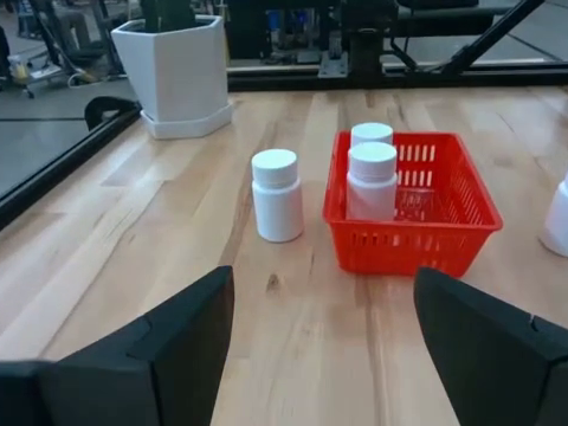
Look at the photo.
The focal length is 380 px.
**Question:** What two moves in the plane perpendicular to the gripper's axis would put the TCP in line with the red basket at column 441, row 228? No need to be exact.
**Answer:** 8 cm to the right, 3 cm down.

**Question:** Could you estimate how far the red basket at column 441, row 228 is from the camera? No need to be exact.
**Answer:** 24 cm.

